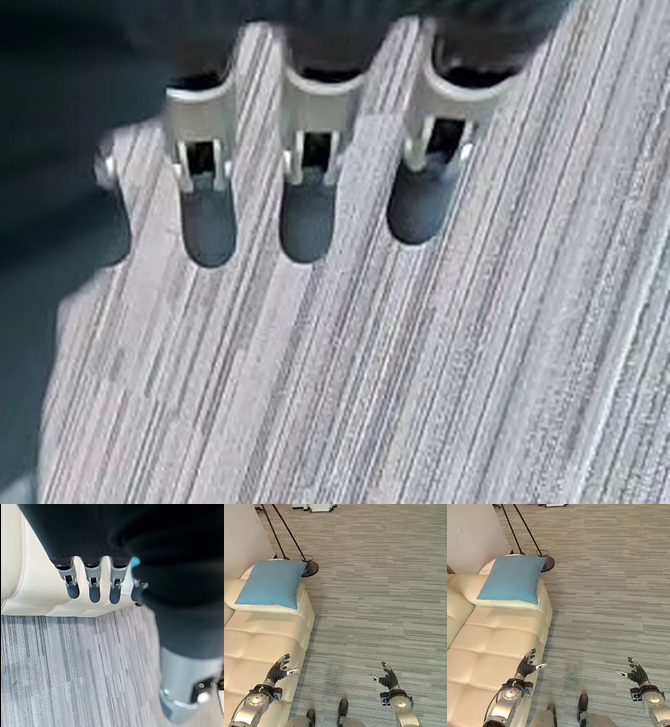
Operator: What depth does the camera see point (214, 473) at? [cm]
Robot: 90.8
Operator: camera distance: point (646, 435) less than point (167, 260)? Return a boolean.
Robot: true
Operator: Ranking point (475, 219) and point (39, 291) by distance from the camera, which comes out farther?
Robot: point (475, 219)
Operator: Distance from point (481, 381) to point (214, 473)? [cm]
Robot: 37.2
